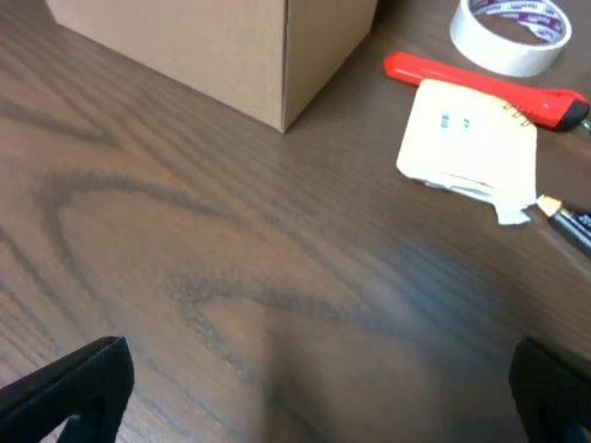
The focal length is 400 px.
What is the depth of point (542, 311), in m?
0.210
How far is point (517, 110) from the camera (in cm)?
27.4
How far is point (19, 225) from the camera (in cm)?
20.4
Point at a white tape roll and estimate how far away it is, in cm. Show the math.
Pixel: (515, 59)
Edges: (451, 38), (569, 38)
Apparent span = 569 − 451 = 118 px
Physical span ≈ 8.7 cm
Distance from the camera = focal length × physical span ÷ apparent span = 400 × 8.7 ÷ 118 = 29.5 cm
